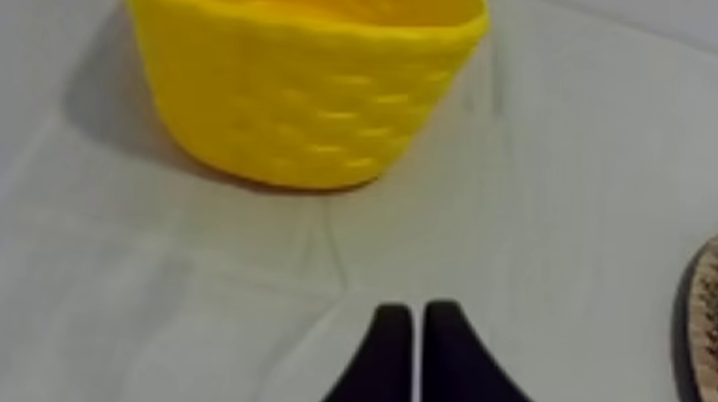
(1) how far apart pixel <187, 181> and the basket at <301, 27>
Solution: I get 129 mm.
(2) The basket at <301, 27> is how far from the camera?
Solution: 323 mm.
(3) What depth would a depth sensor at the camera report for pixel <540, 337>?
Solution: 370 mm from the camera.
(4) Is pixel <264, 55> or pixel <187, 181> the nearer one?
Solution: Looks like pixel <264, 55>.
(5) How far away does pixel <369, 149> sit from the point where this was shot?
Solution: I'd estimate 395 mm.
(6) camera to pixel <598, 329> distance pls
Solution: The depth is 380 mm.
